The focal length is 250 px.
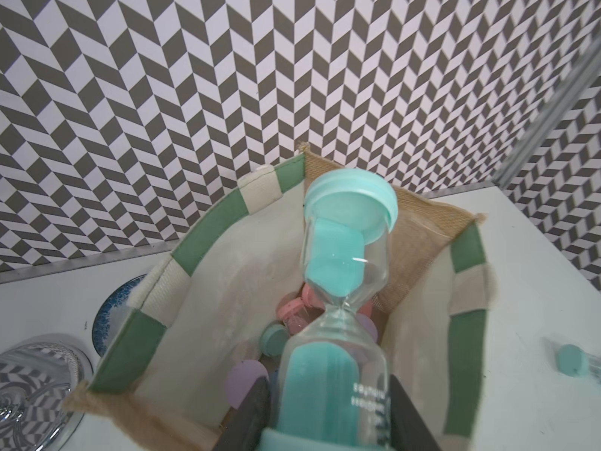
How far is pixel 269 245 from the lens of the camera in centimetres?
29.5

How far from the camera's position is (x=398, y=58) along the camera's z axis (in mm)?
376

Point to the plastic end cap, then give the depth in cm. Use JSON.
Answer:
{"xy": [351, 196], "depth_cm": 11.9}

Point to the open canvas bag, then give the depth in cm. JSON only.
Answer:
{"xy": [199, 233], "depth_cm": 21.3}

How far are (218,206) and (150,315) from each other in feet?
0.311

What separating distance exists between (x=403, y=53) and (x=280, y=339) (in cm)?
41.5

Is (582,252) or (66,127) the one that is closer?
(66,127)

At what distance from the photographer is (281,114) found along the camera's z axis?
1.257ft

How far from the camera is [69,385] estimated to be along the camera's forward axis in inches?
12.34

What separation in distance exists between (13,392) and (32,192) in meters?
0.234

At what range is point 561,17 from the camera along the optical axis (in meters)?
0.402

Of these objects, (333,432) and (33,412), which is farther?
(33,412)

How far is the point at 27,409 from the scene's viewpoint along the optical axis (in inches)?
11.46

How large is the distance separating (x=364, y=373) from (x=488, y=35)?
0.521m

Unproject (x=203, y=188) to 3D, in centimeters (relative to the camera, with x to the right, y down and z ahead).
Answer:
(-16.2, -5.6, 43.1)

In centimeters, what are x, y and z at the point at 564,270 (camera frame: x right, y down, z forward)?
(53.3, 8.5, 49.5)

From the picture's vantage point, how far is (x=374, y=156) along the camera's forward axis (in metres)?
0.496

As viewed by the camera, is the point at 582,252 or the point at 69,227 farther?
the point at 582,252

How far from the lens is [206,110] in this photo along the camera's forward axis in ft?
1.146

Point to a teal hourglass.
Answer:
(343,269)
